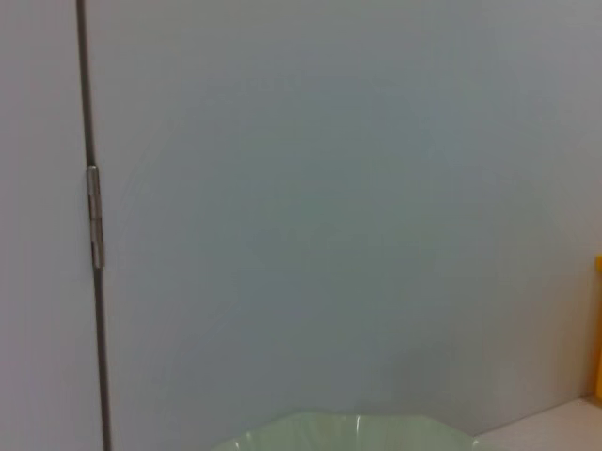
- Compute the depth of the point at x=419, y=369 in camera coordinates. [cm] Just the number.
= 37.1
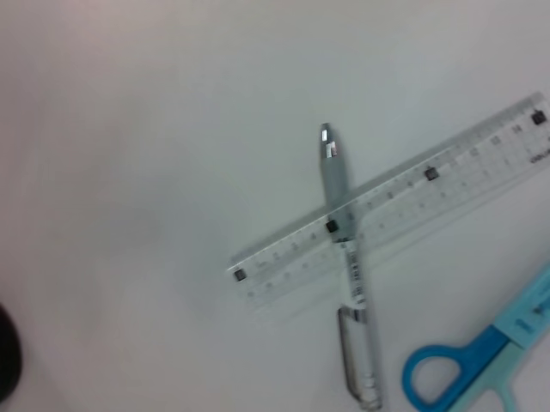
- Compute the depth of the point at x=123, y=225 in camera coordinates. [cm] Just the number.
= 28.4
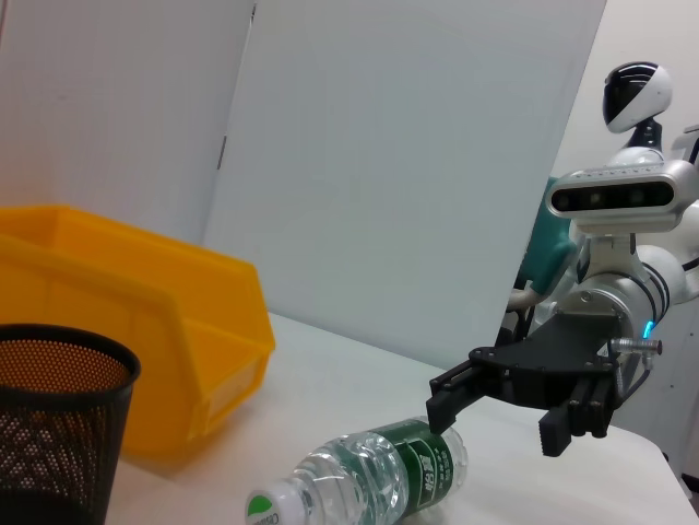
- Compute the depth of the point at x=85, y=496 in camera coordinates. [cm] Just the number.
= 31.4
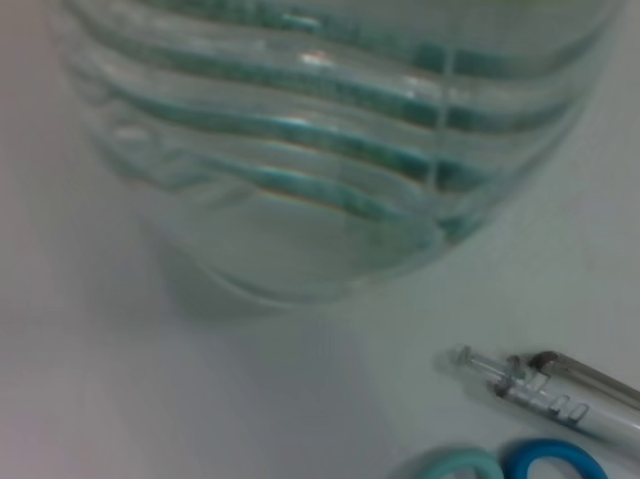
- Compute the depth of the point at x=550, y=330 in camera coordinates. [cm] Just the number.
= 19.5
